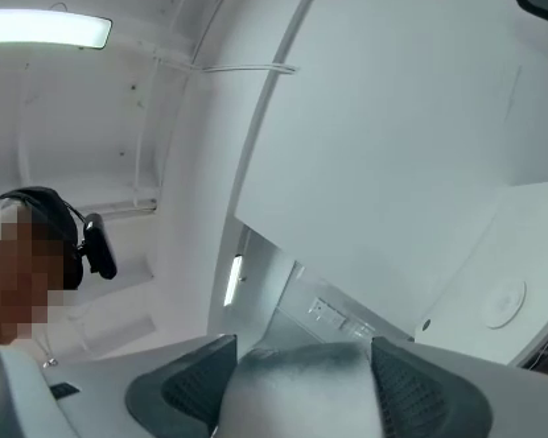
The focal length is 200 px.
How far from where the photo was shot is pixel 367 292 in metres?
0.953

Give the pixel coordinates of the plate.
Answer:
(502, 300)

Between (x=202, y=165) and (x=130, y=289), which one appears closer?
(x=202, y=165)

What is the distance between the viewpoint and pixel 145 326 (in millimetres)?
3493

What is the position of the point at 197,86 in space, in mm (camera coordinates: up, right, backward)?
(1198, -711, -1629)

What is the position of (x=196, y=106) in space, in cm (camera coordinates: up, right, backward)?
(101.2, -71.1, -166.4)

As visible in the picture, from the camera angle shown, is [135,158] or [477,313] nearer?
[477,313]

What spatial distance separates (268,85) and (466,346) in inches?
62.66

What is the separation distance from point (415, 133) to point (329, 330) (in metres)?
4.090

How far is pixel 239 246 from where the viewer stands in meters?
3.499

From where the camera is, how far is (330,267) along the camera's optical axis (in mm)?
1082

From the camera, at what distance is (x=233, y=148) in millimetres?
1409

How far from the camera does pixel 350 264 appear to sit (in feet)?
3.293

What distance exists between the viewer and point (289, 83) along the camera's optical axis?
112.0 cm

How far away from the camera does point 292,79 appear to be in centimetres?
110.4

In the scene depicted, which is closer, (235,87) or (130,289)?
(235,87)

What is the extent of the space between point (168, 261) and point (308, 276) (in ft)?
8.553

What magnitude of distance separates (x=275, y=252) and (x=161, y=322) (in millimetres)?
2659
